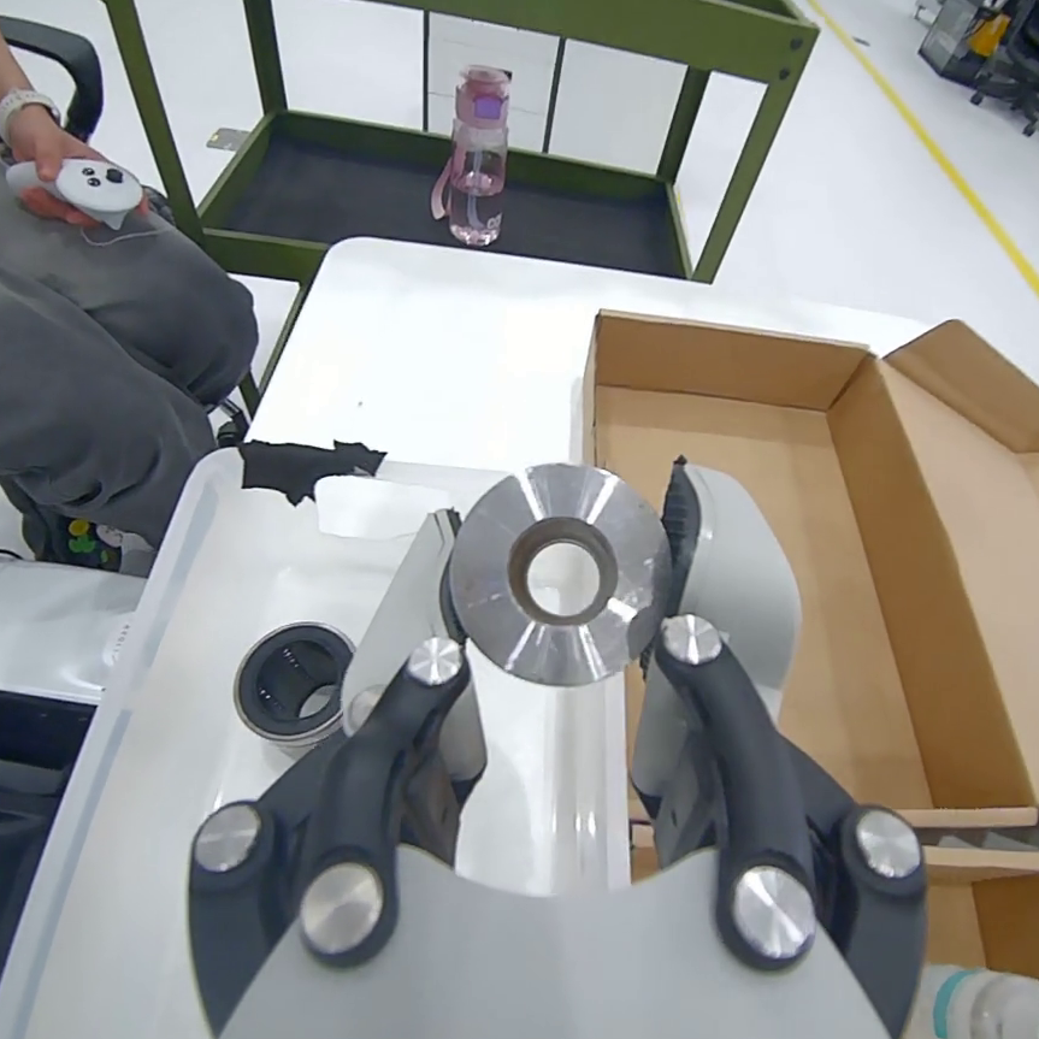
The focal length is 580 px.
Operator: What is the distance between the camera and the silver disc?
Robot: Approximately 10.5 cm.
Operator: How broad is the silver disc?
Robot: 4.1 cm, roughly.
